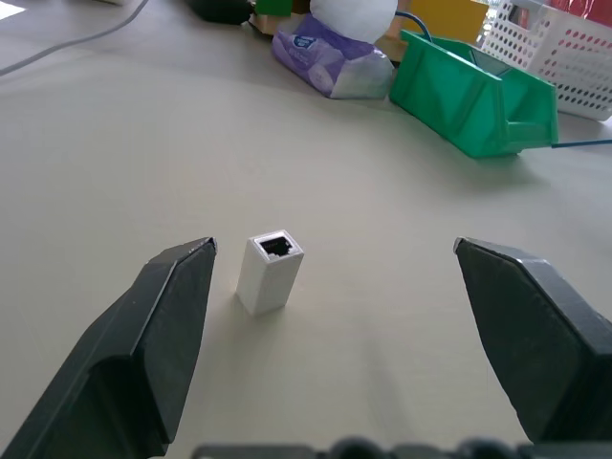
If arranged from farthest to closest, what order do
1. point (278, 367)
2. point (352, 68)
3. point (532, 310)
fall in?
point (352, 68), point (278, 367), point (532, 310)

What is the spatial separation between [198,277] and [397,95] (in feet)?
1.393

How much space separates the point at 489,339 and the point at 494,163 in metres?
0.359

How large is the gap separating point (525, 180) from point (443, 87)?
13.0 cm

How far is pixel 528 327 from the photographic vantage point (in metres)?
0.073

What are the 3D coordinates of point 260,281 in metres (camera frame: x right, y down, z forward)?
(-0.019, 0.021, 0.157)

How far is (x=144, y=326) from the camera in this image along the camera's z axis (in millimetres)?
63

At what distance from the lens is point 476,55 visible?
47.5cm

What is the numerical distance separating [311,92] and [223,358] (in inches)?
13.10

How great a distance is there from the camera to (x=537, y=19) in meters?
0.612

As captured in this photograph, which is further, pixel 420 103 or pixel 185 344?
pixel 420 103

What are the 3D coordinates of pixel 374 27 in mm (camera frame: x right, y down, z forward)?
(76, -227, 415)

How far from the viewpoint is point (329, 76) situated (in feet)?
1.339

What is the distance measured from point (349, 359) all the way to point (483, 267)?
92mm

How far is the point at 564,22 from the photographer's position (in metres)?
0.568

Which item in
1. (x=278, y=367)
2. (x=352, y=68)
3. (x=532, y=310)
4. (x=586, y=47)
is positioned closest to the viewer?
(x=532, y=310)

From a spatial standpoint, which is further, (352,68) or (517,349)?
(352,68)

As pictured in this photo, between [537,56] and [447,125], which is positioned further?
[537,56]

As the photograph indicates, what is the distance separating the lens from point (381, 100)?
45.5 centimetres

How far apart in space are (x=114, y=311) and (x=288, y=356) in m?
0.104

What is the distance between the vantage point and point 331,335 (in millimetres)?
173

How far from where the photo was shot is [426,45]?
40.8 cm

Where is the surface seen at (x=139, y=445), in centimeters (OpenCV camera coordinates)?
(-3.0, 3.8, 6.7)
